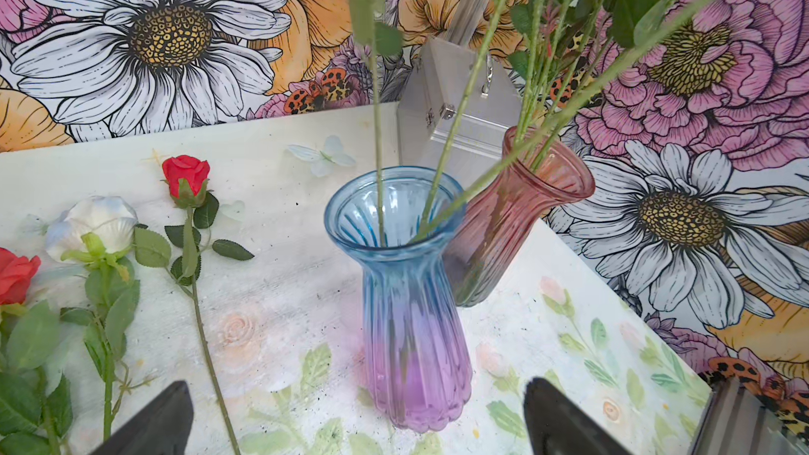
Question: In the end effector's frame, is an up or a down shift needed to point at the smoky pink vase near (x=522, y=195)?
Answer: down

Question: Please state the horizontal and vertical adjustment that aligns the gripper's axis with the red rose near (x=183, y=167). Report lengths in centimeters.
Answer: left by 22.0, down by 5.6

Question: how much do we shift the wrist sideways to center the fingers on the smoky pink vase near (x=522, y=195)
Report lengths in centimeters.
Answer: right by 15.8

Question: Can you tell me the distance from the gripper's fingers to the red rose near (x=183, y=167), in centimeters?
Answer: 40.1

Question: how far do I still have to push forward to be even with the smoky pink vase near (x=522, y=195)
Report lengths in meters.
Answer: 0.243

